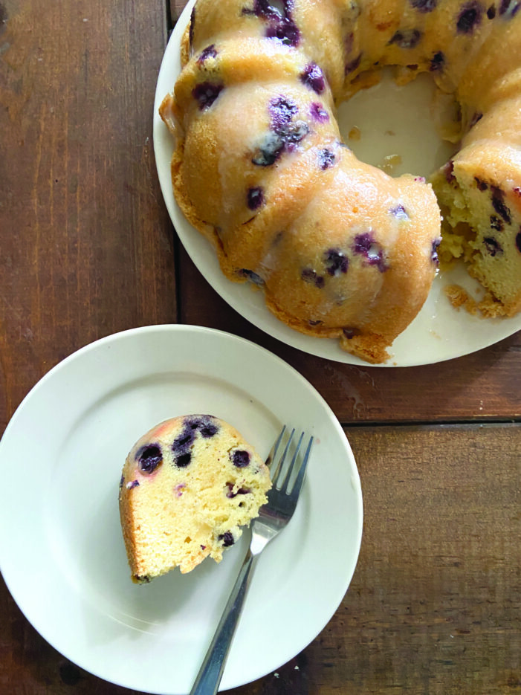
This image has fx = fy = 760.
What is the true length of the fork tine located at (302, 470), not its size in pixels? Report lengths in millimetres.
36
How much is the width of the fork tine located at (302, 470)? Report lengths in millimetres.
3
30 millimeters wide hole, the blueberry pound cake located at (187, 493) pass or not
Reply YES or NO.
NO.
